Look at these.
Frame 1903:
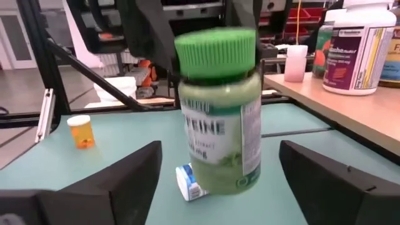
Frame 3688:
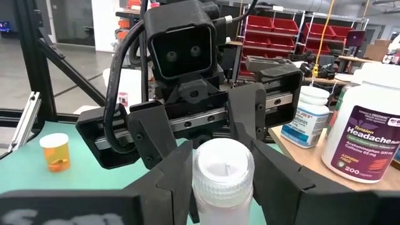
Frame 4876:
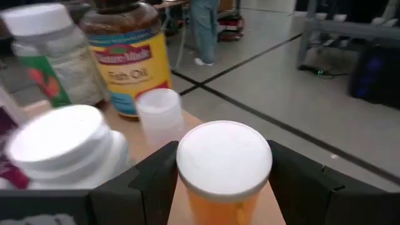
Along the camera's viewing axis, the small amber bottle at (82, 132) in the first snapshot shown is 18 inches out.
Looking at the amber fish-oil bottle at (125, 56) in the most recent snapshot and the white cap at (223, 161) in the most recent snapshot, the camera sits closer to the white cap.
